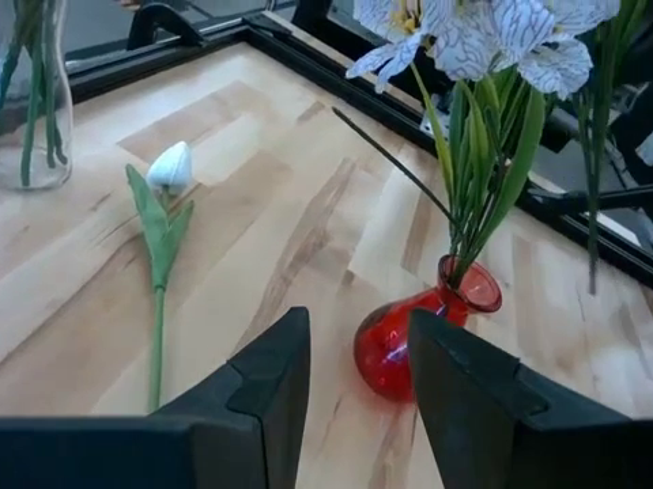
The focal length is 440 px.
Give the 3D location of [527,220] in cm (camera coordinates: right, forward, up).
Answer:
(28.2, 62.2, 3.3)

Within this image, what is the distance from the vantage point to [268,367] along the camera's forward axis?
0.07 metres

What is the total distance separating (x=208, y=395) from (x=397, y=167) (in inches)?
20.42

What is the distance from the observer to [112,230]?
29.8 cm

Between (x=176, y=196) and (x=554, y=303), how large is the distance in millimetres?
414

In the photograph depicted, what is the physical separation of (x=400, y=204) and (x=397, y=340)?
24.0cm

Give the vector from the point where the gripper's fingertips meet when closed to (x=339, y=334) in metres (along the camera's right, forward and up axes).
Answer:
(0.001, 0.214, -0.046)

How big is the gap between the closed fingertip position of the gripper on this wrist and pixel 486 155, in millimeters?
135

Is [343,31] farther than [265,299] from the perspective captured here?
Yes

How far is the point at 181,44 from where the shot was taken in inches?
19.65

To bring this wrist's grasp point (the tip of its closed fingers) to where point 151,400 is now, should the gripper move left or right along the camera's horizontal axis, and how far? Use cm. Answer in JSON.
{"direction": "left", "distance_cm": 10.2}

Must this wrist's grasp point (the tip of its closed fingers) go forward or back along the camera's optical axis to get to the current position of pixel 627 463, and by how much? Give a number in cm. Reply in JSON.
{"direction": "back", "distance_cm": 6.9}

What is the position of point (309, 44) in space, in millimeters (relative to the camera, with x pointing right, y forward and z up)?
(-27, 679, 309)

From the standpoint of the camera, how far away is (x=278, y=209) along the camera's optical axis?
39.4 centimetres

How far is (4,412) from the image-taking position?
0.20m

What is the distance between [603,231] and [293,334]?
0.72 metres

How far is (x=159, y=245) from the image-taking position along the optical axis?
0.954 feet

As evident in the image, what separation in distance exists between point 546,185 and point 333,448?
24.73 inches

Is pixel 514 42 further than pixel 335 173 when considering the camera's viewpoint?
No

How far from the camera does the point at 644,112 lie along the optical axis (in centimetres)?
481.7

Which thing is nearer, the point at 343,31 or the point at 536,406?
the point at 536,406

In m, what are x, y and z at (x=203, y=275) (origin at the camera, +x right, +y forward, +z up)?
(-0.086, 0.306, -0.021)

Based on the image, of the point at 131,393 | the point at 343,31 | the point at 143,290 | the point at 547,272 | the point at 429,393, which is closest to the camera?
the point at 429,393

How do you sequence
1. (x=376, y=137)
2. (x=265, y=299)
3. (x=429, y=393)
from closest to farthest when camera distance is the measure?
(x=429, y=393) < (x=265, y=299) < (x=376, y=137)

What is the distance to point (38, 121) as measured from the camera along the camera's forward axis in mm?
269

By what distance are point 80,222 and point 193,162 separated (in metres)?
0.12

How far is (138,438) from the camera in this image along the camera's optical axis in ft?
0.11
